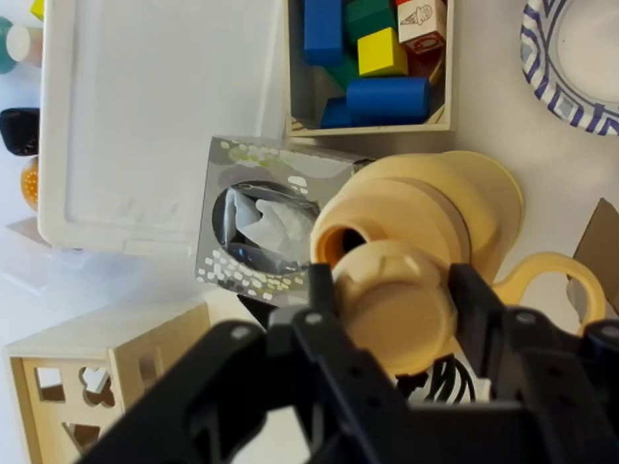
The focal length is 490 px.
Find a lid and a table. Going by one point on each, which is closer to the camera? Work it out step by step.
Lid: at (396, 319), depth ≈ 16.1 cm
Table: at (495, 120), depth ≈ 41.3 cm
Comparison: 16.1 < 41.3
Closer to the camera: lid
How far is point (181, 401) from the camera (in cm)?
9.4
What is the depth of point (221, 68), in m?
0.45
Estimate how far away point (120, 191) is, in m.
0.45
